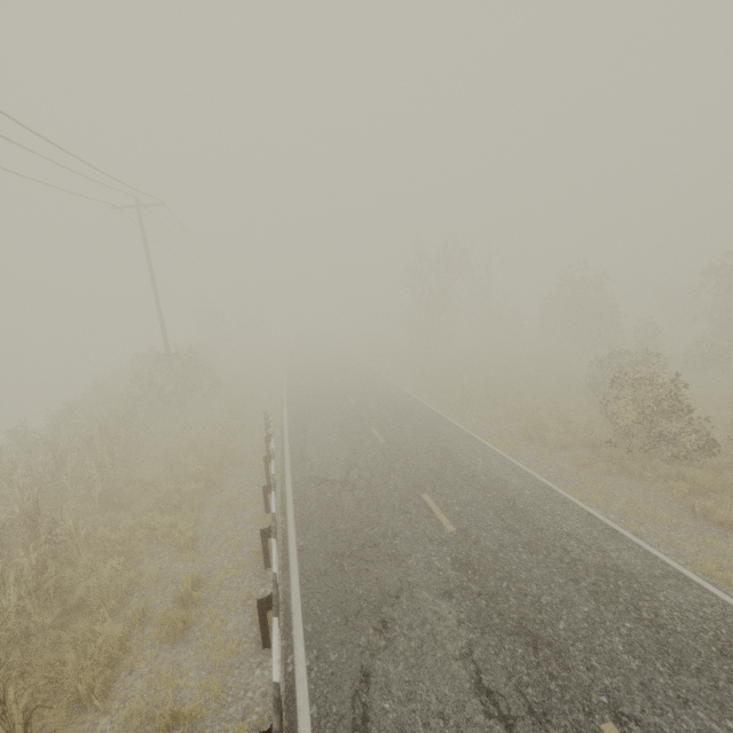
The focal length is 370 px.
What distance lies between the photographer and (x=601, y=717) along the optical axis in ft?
15.1

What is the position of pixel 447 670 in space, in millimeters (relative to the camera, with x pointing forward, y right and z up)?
(5359, 1181, -4447)

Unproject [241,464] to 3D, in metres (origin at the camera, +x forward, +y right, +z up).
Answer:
(13.70, -4.69, -3.66)

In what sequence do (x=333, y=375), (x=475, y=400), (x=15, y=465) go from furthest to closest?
1. (x=333, y=375)
2. (x=475, y=400)
3. (x=15, y=465)

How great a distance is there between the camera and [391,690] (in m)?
5.18

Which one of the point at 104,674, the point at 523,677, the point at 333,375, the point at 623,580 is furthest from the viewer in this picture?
the point at 333,375

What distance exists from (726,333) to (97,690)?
33.8 m

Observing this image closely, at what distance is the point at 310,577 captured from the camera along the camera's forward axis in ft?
24.6

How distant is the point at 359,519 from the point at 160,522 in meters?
5.25

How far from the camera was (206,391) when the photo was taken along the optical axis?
75.3 feet

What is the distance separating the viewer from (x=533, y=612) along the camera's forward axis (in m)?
6.20

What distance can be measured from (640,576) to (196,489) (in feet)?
36.3

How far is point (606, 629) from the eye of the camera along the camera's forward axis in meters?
5.81

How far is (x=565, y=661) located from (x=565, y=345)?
109ft

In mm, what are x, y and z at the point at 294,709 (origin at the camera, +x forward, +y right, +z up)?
(5109, -998, -4782)

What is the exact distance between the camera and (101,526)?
406 inches

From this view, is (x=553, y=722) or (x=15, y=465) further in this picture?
(x=15, y=465)

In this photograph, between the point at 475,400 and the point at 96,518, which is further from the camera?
the point at 475,400

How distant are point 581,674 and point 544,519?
3.87m

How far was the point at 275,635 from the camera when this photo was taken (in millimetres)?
5289

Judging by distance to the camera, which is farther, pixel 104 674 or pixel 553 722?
pixel 104 674
